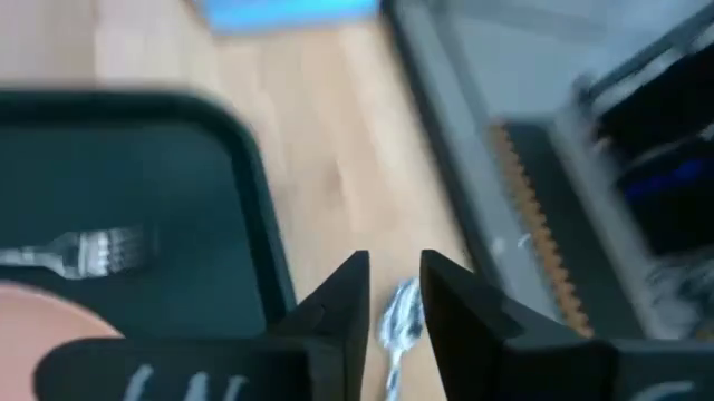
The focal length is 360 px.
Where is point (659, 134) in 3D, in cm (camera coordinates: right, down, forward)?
(178.5, -41.1, 210.9)

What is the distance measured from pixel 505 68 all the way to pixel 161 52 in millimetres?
2139

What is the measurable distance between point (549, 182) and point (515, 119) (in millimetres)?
383

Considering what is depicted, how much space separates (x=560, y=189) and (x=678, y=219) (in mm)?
814

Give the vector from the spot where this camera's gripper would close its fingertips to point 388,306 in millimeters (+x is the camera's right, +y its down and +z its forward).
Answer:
(15, 68, 193)

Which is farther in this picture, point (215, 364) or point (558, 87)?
point (558, 87)

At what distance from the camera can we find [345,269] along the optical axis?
0.297 feet

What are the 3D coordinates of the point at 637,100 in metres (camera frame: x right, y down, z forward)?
(1.617, -0.595, 2.063)

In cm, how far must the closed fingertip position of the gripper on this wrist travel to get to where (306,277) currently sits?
18.7

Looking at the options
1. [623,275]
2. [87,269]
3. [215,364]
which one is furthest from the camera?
[623,275]

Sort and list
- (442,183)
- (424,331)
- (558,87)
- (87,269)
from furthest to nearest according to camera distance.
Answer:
(558,87), (442,183), (424,331), (87,269)

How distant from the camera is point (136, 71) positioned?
0.29 meters

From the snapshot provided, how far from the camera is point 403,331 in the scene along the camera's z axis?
298 millimetres

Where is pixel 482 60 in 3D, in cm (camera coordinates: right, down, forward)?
(69.8, -80.0, 200.7)

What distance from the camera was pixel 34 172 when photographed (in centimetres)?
23.9

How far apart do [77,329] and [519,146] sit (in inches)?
78.64

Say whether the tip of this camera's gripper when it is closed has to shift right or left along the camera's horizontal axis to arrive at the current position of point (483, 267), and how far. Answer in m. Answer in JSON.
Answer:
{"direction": "right", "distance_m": 0.114}

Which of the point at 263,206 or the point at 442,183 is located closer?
the point at 263,206

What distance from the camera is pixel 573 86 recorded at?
7.521ft

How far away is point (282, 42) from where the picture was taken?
14.39 inches

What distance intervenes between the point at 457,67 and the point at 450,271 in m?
2.02

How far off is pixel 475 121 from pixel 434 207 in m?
1.59

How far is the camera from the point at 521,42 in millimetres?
2238

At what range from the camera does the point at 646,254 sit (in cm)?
198.2

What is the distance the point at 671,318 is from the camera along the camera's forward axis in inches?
72.41

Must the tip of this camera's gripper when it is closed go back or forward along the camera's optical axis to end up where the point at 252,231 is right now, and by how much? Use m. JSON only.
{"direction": "forward", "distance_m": 0.171}
